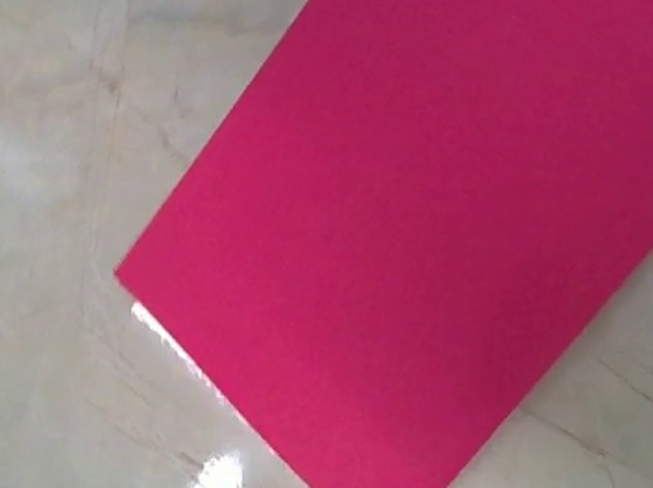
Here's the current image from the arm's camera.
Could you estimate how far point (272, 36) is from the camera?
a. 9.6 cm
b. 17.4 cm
b
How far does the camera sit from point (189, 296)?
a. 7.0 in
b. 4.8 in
a
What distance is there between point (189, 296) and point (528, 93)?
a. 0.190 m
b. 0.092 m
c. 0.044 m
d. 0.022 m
b
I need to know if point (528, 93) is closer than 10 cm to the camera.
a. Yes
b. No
b
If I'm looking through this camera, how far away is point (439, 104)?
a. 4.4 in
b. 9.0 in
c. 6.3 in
c
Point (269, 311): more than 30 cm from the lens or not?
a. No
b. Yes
a
